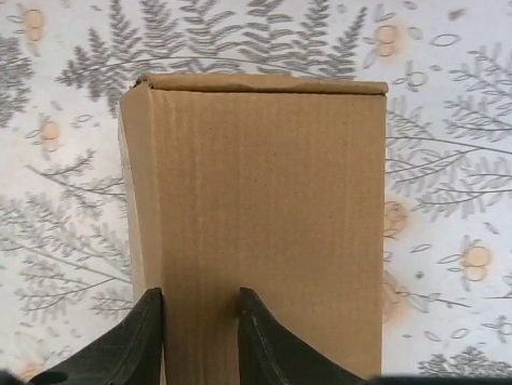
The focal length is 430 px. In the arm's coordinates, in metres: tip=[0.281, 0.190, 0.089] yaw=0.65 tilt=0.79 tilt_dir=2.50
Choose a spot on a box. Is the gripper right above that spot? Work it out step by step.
Box: at (255, 171)
Going straight down, the gripper lands at: (202, 298)
Gap right in the picture ≈ 0.018 m
Gap up in the picture ≈ 0.044 m
Picture right, in the arm's axes = (cos(yaw), sin(yaw)) = (cos(0.65), sin(0.65)) = (0.796, 0.605)
Picture up, in the arm's axes = (-sin(yaw), cos(yaw)) = (-0.605, 0.796)
Move = gap right * picture right + gap up * picture up = 0.018 * (0.796, 0.605) + 0.044 * (-0.605, 0.796) = (-0.012, 0.046) m
Target = tip + move = (0.281, 0.190) + (-0.012, 0.046) = (0.269, 0.236) m
Length of the move = sqrt((-0.012)^2 + 0.046^2) = 0.048 m
Lined up (within 0.02 m)? 0.048 >= 0.02, so no
